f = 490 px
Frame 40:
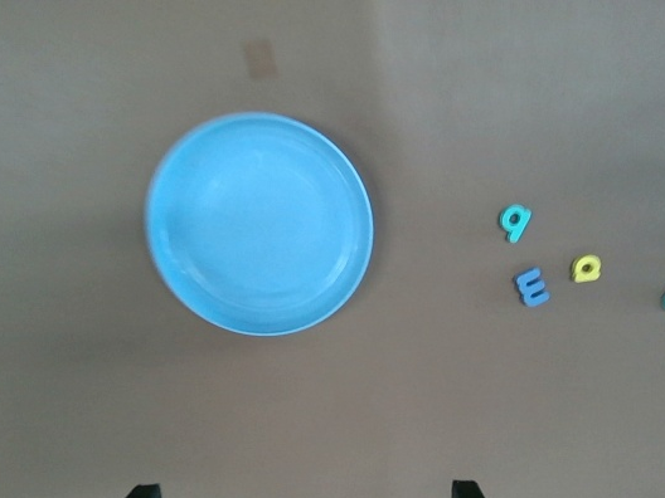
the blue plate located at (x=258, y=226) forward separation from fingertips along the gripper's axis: 29.6 centimeters.
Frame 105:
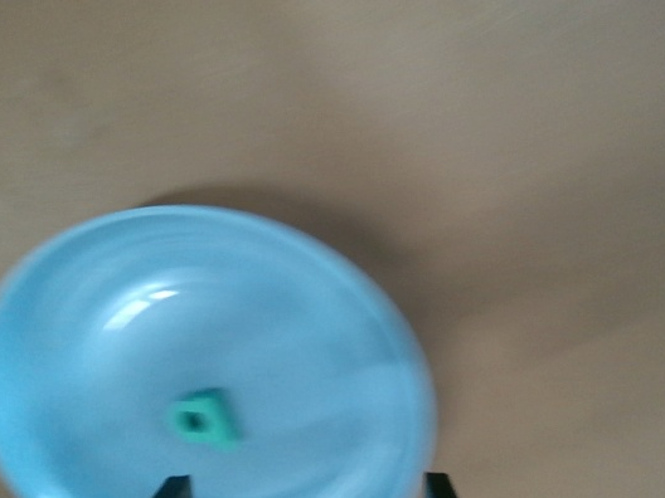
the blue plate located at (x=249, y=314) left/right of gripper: Left.
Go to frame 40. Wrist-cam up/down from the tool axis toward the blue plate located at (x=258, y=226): Up.
